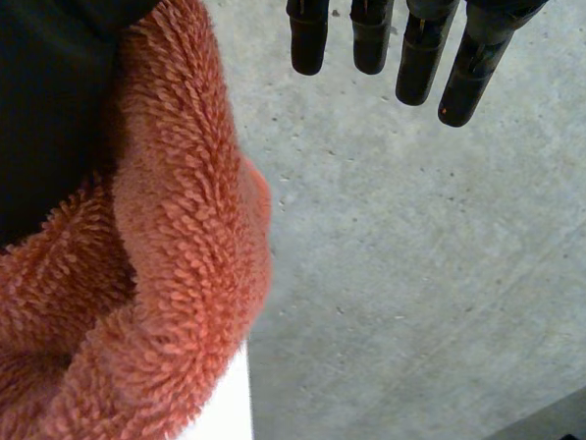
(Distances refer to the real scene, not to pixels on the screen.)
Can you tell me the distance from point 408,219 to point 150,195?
1.848ft

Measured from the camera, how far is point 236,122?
48.9 cm

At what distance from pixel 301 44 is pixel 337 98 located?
1.159ft

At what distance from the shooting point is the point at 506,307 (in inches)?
28.16

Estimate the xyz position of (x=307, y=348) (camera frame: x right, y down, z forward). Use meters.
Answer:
(0.026, 0.225, 0.686)

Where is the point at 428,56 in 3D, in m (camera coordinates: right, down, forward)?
(0.052, -0.063, 0.146)

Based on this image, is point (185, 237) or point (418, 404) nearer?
point (185, 237)

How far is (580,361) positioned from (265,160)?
32.01 inches

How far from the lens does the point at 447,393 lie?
31.63 inches

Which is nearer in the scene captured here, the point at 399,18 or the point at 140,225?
the point at 140,225

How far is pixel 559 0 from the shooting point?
47.9 cm

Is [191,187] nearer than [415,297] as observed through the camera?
Yes

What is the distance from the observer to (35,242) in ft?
0.25

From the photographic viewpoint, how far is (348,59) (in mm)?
474

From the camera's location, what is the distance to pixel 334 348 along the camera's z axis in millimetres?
696

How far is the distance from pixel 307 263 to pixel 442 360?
0.37 meters

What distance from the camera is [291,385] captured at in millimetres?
725

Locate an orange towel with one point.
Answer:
[179, 272]
